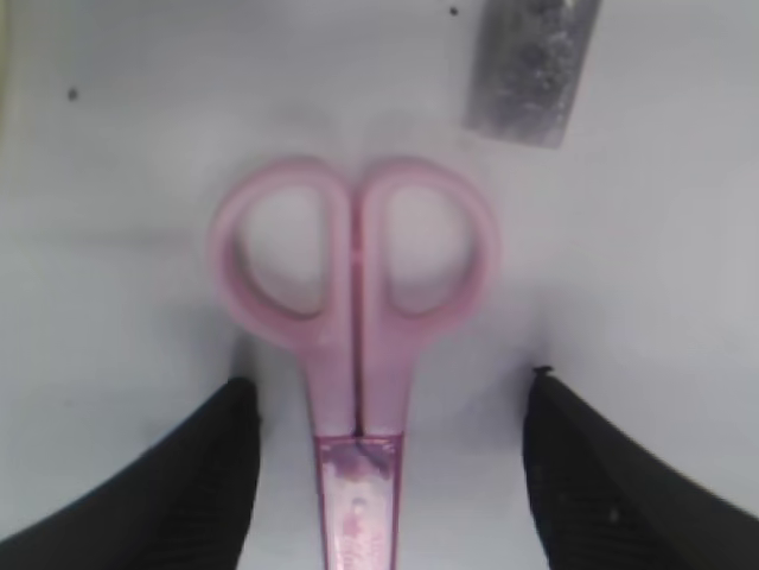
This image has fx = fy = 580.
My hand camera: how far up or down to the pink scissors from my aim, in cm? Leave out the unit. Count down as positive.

-1.8

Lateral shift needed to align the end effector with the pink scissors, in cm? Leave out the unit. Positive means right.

-0.7

